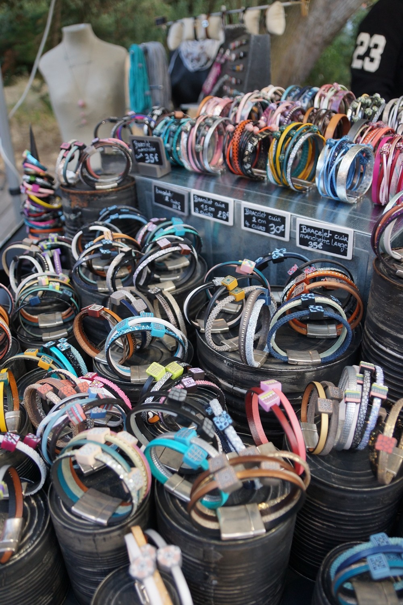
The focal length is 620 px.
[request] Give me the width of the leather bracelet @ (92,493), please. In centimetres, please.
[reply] 6.1
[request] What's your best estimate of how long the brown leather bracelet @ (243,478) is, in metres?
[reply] 0.065
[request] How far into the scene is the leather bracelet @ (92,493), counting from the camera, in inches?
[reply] 16.7
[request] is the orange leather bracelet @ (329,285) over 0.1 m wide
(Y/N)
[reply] N
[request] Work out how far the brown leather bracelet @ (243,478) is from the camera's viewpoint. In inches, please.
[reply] 15.0
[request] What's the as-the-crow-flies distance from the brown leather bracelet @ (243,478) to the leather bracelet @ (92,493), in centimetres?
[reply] 11.1
